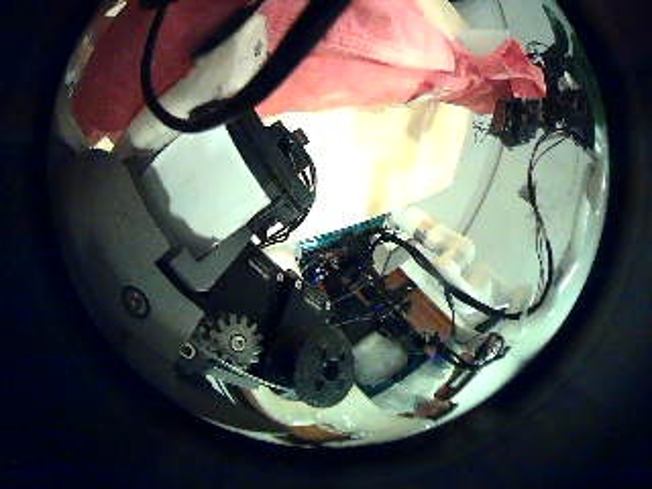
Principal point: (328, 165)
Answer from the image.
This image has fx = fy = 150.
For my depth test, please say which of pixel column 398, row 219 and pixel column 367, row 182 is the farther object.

pixel column 398, row 219

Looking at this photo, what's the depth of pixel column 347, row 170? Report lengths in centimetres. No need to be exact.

about 31 cm

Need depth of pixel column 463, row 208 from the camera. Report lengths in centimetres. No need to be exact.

about 90 cm

